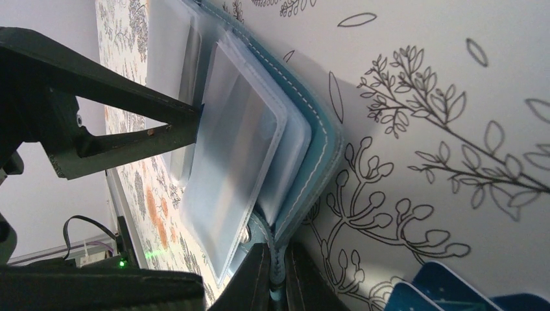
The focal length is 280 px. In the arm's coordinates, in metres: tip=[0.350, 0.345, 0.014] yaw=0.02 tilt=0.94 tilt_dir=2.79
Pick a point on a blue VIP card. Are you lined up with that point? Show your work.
Blue VIP card: at (438, 282)
Going straight down, the gripper lands at: (293, 252)
Gap right in the image ≈ 0.048 m
Gap up in the image ≈ 0.013 m, after correcting for the viewing angle (in raw pixels, the point is below the landing spot)
Image right, in the arm's axes = (cos(yaw), sin(yaw)) = (cos(0.02), sin(0.02)) = (1.000, 0.020)
Image up, in the arm's axes = (-sin(yaw), cos(yaw)) = (-0.020, 1.000)
Move = gap right * image right + gap up * image up = 0.048 * (1.000, 0.020) + 0.013 * (-0.020, 1.000) = (0.048, 0.014) m
Target = tip + move = (0.350, 0.345) + (0.048, 0.014) = (0.398, 0.359) m
Distance to move = sqrt(0.048^2 + 0.014^2) = 0.050 m
Lined up (within 0.02 m)? 0.050 >= 0.02, so no
